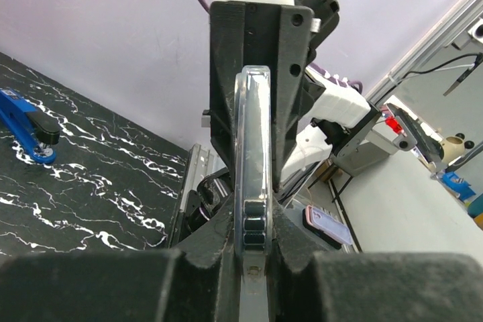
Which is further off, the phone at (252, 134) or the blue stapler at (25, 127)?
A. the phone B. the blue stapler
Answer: B
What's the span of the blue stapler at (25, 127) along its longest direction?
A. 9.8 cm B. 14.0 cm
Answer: B
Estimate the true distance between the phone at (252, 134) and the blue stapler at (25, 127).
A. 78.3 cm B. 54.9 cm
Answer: B
